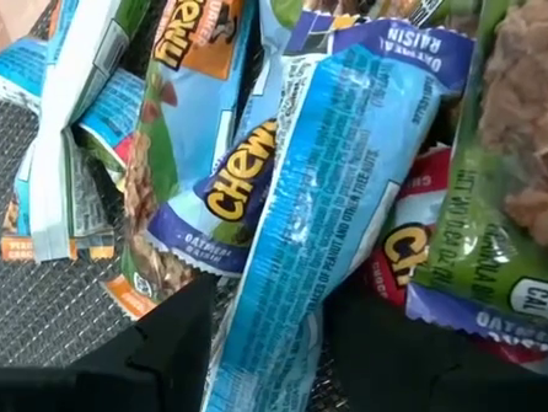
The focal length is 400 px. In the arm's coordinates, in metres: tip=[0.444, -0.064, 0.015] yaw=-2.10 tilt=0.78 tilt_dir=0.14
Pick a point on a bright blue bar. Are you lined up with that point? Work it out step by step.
Bright blue bar: at (312, 234)
Where the gripper would land if lowered straight down: (271, 295)
Offset right in the image ≈ 0.020 m
Offset up in the image ≈ 0.012 m
Image right, in the arm's axes = (cos(yaw), sin(yaw)) = (cos(-2.10), sin(-2.10)) = (-0.505, -0.863)
Image up, in the arm's axes = (-sin(yaw), cos(yaw)) = (0.863, -0.505)
Move = offset right × image right + offset up × image up = 0.020 × (-0.505, -0.863) + 0.012 × (0.863, -0.505) = (0.000, -0.023) m
New position = tip + move = (0.444, -0.064) + (0.000, -0.023) = (0.444, -0.087) m
Length of the move = √(0.000² + (-0.023)²) = 0.023 m
Lined up (within 0.02 m)? 0.023 ≥ 0.02, so no
